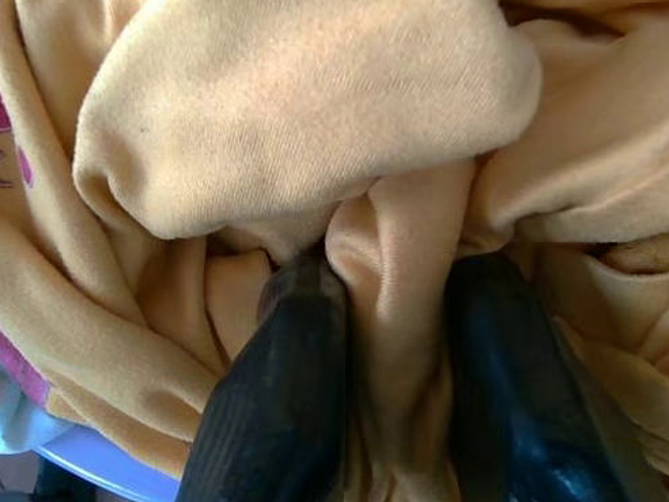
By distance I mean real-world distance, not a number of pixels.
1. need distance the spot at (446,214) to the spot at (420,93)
approximately 1.7 cm
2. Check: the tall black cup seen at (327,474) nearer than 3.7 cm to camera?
not in this picture
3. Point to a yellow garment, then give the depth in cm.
(318,65), 6.0 cm
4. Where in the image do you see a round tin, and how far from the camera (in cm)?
not in the image
